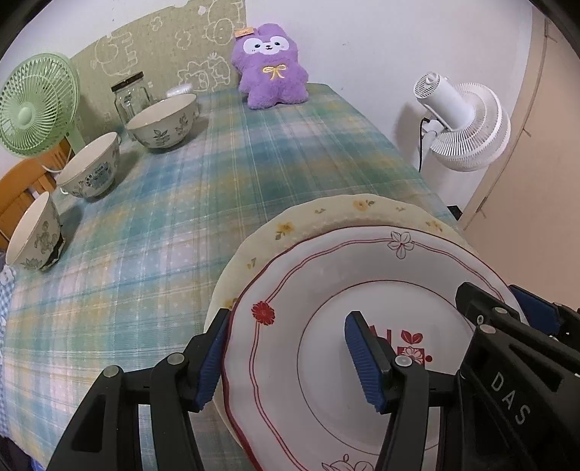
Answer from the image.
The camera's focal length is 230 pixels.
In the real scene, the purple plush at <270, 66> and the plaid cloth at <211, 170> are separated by 255 millimetres, point to point.
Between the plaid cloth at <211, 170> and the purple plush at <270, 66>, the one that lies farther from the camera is the purple plush.
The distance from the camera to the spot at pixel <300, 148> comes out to 300 millimetres.
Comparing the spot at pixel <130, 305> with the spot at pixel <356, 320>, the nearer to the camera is the spot at pixel <356, 320>.
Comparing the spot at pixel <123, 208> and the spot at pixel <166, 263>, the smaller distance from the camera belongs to the spot at pixel <166, 263>.
